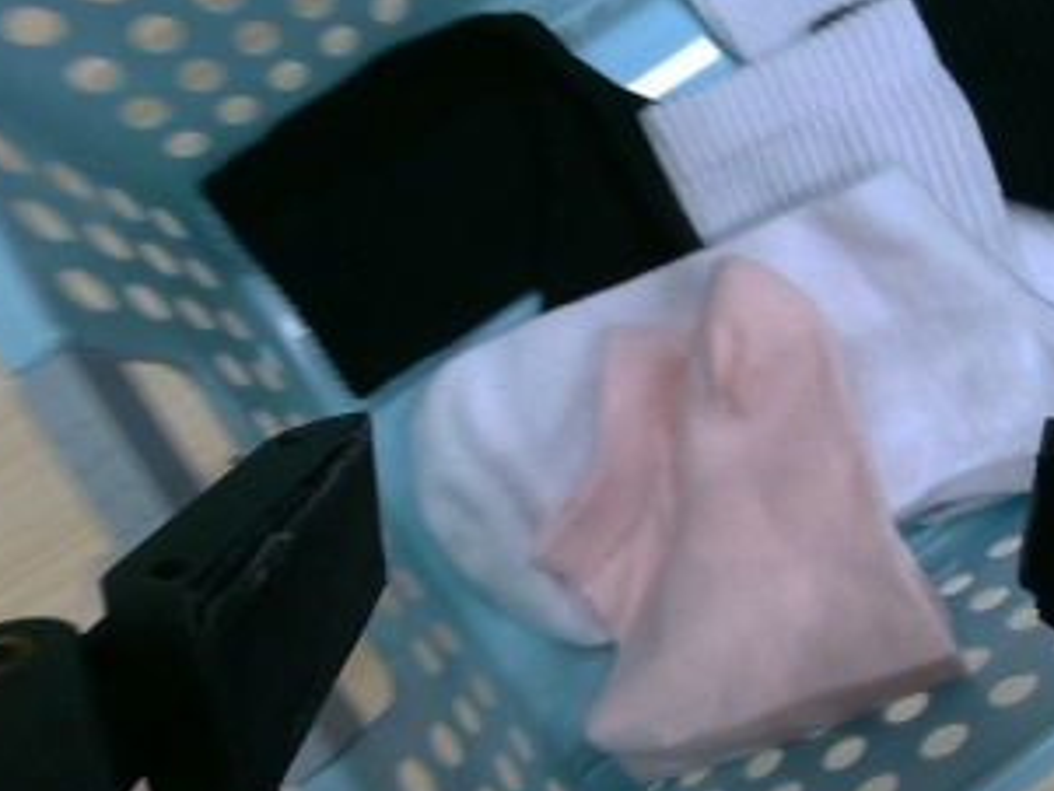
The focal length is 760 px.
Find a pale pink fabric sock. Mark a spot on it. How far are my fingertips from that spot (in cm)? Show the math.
Where the fingertips would meet: at (698, 463), depth ≈ 11.4 cm
Pale pink fabric sock: at (723, 540), depth ≈ 16.5 cm
Forward = object depth - fingertip depth = 16.5 - 11.4 = 5.1 cm
Right of the fingertips ≈ 1.0 cm
Down from the fingertips ≈ 2.0 cm
Straight-line distance = √(forward² + right² + down²) = √(5.1² + 1.0² + 2.0²) = 5.6 cm
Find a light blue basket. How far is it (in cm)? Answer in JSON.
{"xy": [78, 96], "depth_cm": 15.5}
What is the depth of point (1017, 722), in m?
0.13
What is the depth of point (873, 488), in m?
0.15
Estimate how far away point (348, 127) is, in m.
0.20
